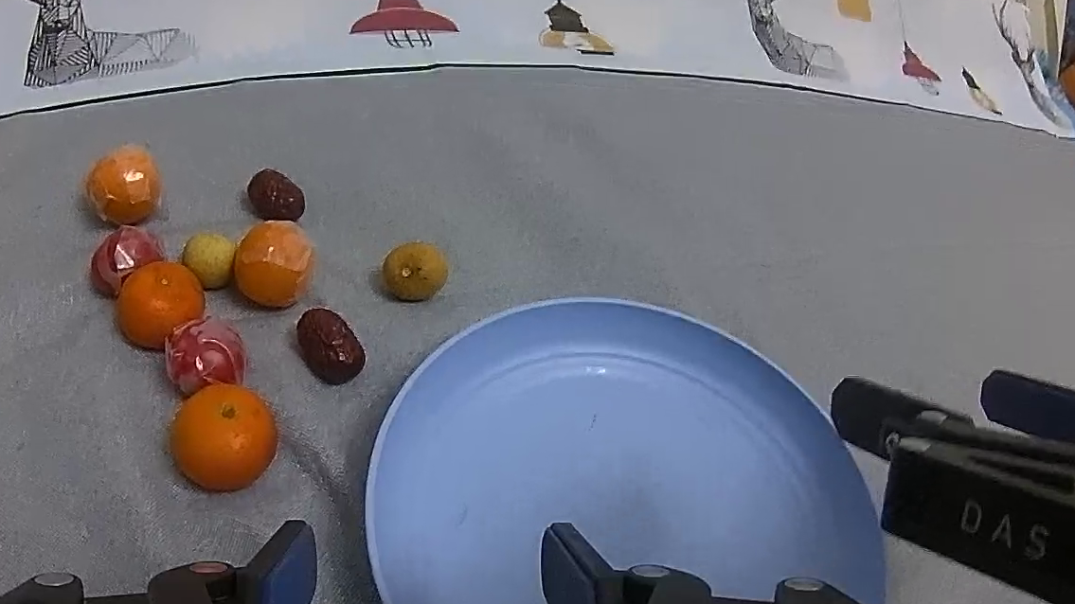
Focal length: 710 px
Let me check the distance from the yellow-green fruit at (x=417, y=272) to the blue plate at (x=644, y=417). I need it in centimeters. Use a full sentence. The yellow-green fruit at (x=417, y=272) and the blue plate at (x=644, y=417) sit about 11.6 centimeters from each other.
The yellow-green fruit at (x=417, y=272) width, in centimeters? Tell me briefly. Measured across, the yellow-green fruit at (x=417, y=272) comes to 3.0 centimeters.
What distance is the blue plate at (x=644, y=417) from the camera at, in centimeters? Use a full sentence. Looking through the camera, the blue plate at (x=644, y=417) is about 28.6 centimeters away.
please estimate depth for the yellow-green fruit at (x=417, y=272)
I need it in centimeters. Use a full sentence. Along the camera's viewing axis, the yellow-green fruit at (x=417, y=272) is 30.9 centimeters out.
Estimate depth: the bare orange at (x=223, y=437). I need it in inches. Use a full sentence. The camera sees the bare orange at (x=223, y=437) at a depth of 9.3 inches.
